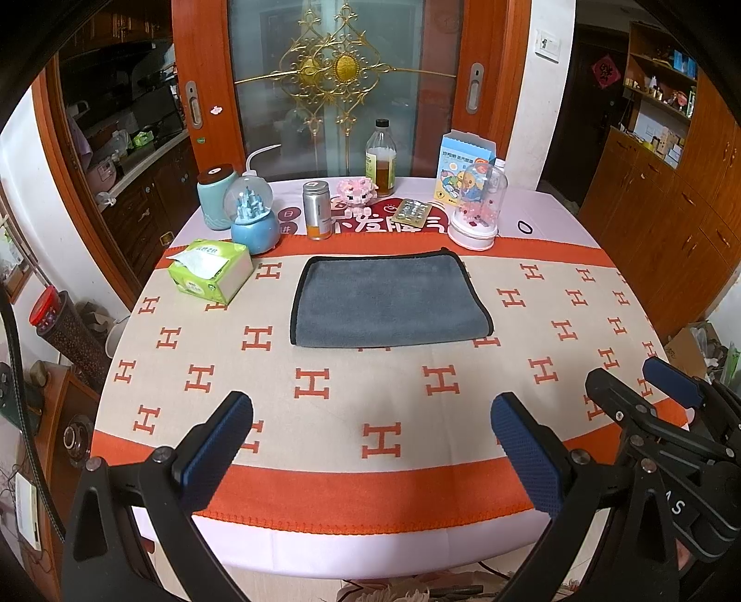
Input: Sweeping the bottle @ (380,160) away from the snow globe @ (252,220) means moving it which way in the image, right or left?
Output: Right
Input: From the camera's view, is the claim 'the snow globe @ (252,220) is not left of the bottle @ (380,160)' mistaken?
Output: Yes
